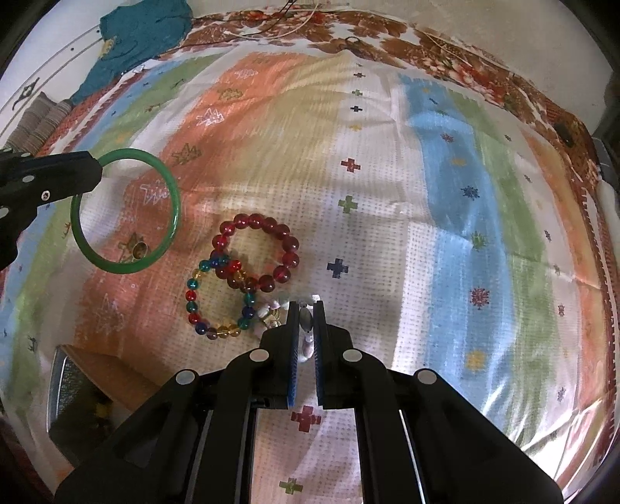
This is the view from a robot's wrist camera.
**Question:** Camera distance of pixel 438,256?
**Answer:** The camera is 19.0 cm from pixel 438,256.

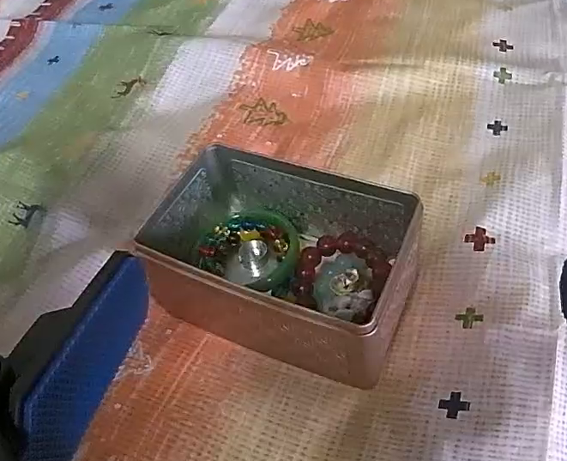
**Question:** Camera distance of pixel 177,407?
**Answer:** The camera is 28.5 cm from pixel 177,407.

